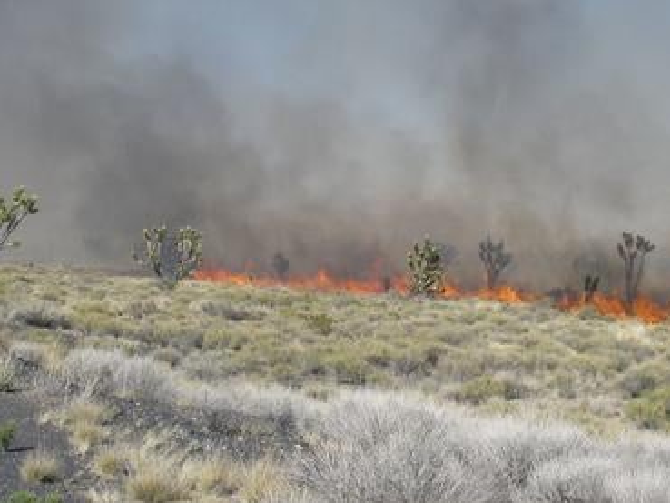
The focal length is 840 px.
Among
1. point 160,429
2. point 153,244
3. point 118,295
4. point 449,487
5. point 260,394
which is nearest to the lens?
point 449,487

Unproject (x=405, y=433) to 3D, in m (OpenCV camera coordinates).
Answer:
(0.92, 2.37, 10.82)

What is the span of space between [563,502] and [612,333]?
105ft

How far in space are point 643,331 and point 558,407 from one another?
75.2 feet

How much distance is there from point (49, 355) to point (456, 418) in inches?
366

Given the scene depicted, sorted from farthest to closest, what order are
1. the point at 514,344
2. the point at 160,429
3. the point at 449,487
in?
the point at 514,344 > the point at 160,429 > the point at 449,487

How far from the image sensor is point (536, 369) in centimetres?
2850

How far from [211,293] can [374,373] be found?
29.0m

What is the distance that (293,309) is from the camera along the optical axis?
4356cm

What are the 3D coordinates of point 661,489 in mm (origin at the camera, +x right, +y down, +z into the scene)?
(3753, 2734, 9430)

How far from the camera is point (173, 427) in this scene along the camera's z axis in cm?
1334

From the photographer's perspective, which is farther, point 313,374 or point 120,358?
point 313,374

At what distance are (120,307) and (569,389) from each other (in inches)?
835

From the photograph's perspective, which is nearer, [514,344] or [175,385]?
[175,385]

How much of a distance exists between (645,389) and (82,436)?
62.4 ft

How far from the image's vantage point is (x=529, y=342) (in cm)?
3578

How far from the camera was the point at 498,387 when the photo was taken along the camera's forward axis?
23.4m

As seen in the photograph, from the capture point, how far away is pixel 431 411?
14603 mm

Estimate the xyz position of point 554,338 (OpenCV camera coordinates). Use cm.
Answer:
(989, 393, 3722)

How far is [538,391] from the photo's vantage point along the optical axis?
24.5 metres

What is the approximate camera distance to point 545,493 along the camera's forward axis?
1035 centimetres

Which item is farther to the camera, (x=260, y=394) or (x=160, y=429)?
(x=260, y=394)

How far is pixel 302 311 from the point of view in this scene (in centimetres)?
4270
